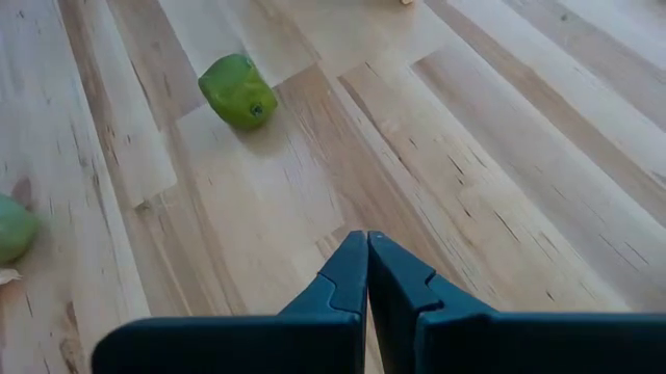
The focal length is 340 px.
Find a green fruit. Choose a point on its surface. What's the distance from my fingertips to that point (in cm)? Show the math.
Where the fingertips would meet: pixel (372, 244), depth ≈ 10.9 cm
Green fruit: pixel (239, 95), depth ≈ 20.4 cm
Ahead = object depth - fingertip depth = 20.4 - 10.9 = 9.5 cm
Right of the fingertips ≈ -7.1 cm
Down from the fingertips ≈ -7.4 cm
Distance = √(ahead² + right² + down²) = √(9.5² + (-7.1)² + (-7.4)²) = 14.0 cm
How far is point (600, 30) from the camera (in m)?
0.223
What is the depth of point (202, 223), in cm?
21.4
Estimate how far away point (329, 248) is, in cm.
19.6
